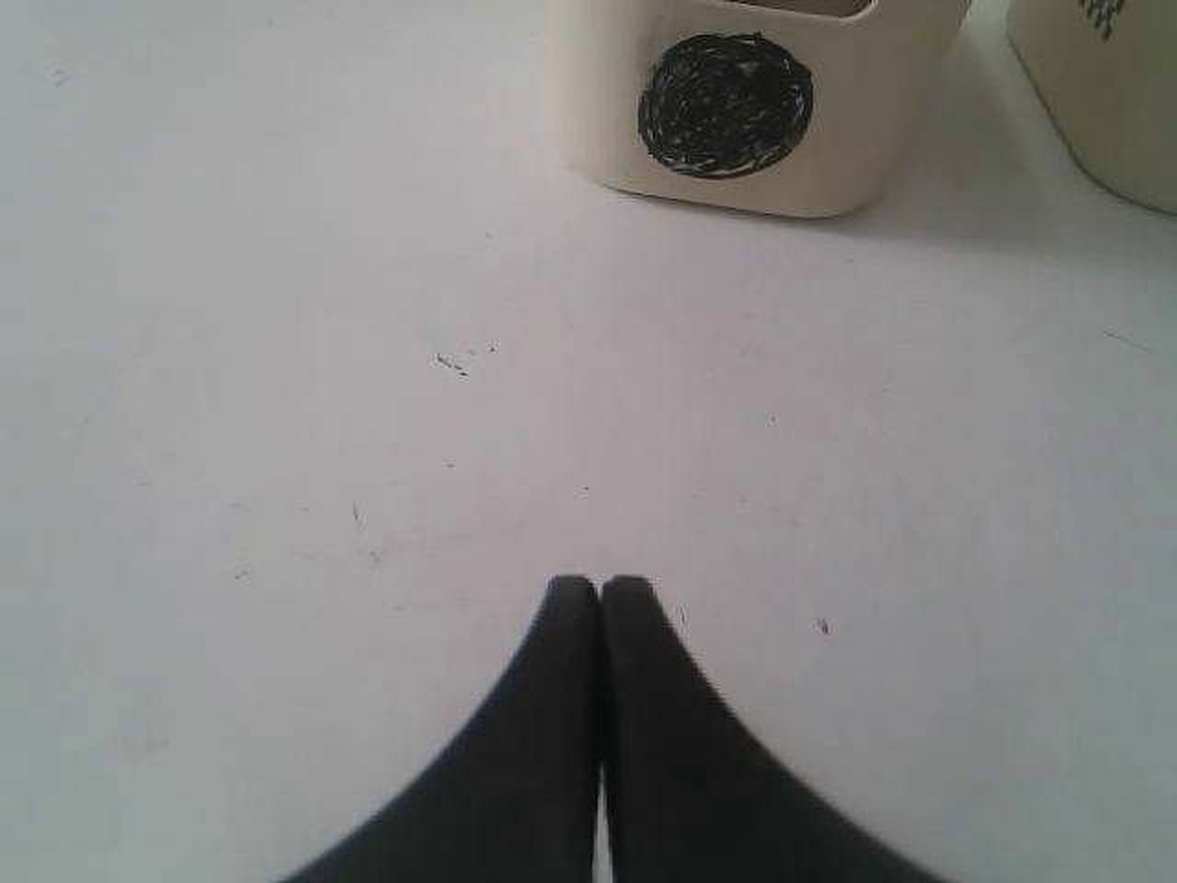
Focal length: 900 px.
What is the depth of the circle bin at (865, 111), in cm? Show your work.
Real size ≈ 14.7 cm
Edge pixels: (558, 109), (920, 109)
Size in the image = 920 - 558 = 362 px
Depth = focal length · real size / size in the image = 900 · 14.7 / 362 = 36.5 cm
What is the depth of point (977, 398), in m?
0.33
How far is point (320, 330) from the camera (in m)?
0.32
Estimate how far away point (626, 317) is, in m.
0.34
